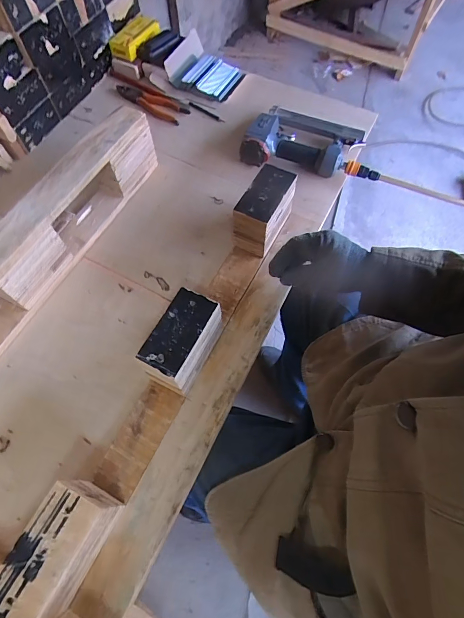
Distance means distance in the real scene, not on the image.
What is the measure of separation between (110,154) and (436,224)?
119.8 centimetres

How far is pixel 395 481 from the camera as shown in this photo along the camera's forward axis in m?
0.26

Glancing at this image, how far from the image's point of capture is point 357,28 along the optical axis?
175.7 centimetres

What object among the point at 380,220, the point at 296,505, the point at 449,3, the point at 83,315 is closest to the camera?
the point at 296,505

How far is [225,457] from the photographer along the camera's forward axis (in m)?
0.52

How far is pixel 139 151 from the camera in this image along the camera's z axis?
2.114 feet

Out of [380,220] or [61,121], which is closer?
[61,121]

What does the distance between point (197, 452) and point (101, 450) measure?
0.13m

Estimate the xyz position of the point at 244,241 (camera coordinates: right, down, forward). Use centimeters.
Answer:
(2.2, -11.6, 59.6)

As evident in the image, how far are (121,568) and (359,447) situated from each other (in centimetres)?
32.3

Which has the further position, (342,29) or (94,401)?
(342,29)

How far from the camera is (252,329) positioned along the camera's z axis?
1.783ft

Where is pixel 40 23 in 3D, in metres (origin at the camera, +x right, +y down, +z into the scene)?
(-0.344, -0.514, 0.625)

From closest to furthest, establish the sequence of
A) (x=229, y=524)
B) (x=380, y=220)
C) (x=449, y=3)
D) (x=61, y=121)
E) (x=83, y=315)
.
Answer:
1. (x=229, y=524)
2. (x=83, y=315)
3. (x=61, y=121)
4. (x=380, y=220)
5. (x=449, y=3)

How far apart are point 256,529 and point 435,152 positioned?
1612 millimetres

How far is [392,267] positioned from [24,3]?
0.74m

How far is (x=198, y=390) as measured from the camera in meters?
0.50

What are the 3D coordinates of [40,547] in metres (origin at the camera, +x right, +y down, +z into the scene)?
(-0.188, 0.234, 0.341)

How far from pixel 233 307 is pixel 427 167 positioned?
1350mm

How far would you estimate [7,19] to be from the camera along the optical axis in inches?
22.79

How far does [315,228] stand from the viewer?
63.5 cm

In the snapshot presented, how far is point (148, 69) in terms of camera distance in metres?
0.79

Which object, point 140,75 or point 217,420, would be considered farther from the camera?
point 140,75
